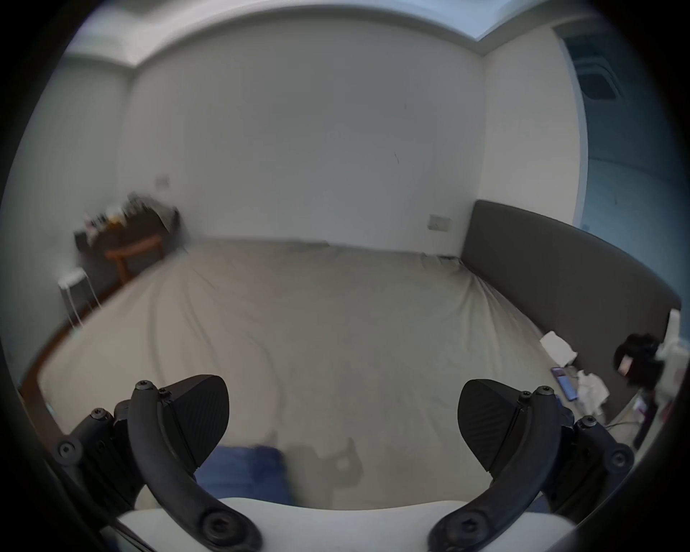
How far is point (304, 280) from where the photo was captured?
2.880ft

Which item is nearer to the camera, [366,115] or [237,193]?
[366,115]

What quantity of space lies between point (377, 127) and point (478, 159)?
0.79 m

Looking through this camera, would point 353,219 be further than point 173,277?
Yes

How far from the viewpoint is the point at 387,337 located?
1.981ft

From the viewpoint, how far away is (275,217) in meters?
1.30

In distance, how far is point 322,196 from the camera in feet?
4.14

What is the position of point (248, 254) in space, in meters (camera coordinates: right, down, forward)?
(-0.556, -0.127, 1.081)

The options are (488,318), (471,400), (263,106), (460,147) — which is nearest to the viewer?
(471,400)

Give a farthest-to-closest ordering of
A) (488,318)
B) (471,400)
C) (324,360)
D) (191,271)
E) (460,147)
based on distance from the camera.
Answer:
(460,147) → (191,271) → (488,318) → (324,360) → (471,400)

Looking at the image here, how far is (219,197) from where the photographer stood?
1.21 meters

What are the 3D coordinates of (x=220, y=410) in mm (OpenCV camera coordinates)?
(-56, 59, 67)

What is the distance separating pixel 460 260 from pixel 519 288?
0.63 m

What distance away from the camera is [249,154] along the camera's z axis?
1.11 meters

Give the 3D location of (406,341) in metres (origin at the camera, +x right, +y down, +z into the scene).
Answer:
(0.188, 0.199, 0.594)

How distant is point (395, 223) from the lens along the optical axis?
4.453 ft

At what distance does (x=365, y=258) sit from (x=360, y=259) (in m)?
0.04

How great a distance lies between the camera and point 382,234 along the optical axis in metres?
1.39

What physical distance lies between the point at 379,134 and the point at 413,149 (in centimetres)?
24.5

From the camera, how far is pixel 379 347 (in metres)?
0.56

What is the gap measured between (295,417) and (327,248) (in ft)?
3.53

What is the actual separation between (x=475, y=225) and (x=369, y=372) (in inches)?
51.49

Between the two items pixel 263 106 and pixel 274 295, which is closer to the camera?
pixel 274 295
